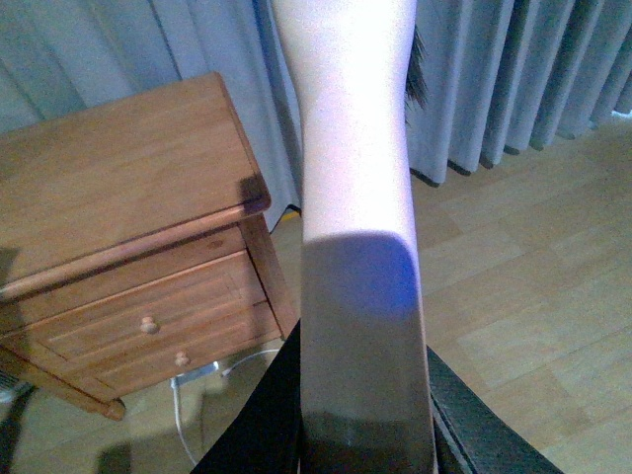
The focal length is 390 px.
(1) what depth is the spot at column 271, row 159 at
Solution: 1.01 m
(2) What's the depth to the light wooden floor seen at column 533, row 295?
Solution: 0.97 m
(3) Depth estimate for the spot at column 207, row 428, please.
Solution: 0.83 m
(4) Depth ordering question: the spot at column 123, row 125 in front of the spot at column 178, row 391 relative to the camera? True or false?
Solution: True
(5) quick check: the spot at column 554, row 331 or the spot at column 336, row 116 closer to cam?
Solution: The spot at column 336, row 116
